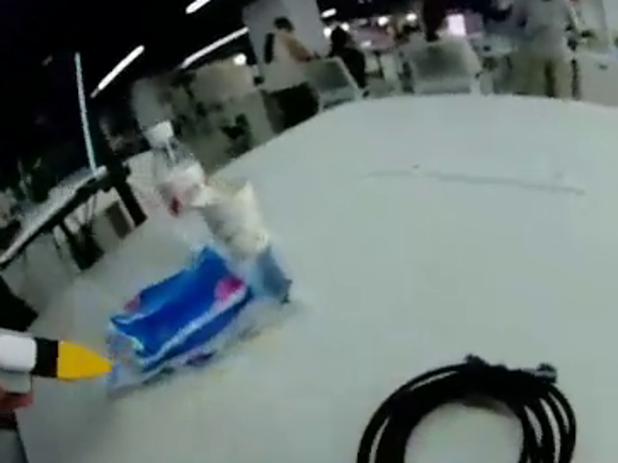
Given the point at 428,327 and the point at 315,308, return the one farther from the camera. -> point at 315,308
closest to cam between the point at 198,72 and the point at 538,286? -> point at 538,286
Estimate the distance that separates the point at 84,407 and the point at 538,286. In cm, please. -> 42.3
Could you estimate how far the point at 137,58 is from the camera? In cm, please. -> 429.1
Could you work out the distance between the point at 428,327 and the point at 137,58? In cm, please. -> 544.9
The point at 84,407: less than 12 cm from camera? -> no
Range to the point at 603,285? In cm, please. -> 21.1
